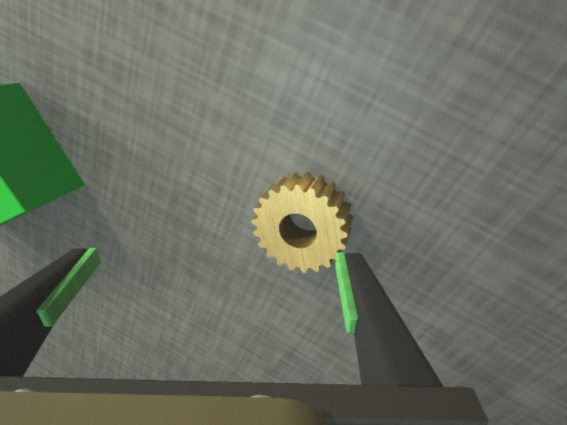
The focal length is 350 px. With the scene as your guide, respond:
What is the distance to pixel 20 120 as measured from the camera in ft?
0.489

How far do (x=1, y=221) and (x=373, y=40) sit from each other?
165 millimetres

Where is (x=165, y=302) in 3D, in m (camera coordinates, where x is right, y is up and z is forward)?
(-0.064, -0.049, 0.187)

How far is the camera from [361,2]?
100 millimetres

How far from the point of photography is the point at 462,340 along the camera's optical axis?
0.138 meters

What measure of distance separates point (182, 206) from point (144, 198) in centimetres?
2.0

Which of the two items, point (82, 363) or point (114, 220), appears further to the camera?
point (82, 363)

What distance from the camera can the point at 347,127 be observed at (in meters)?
0.116

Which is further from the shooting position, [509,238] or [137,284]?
[137,284]

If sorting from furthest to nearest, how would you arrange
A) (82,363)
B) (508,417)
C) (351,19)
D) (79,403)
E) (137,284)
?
(82,363) → (137,284) → (508,417) → (351,19) → (79,403)

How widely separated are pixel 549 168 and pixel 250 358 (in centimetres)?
15.6

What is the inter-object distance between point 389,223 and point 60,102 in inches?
5.81

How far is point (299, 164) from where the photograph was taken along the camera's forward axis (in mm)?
127

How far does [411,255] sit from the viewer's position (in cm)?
12.9

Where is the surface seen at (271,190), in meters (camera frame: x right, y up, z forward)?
(-0.004, 0.007, 0.120)

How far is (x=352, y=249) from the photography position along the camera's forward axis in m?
0.136

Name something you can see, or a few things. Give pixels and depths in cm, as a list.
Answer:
- gear (292, 236): 13.3 cm

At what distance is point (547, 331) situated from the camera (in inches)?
4.92
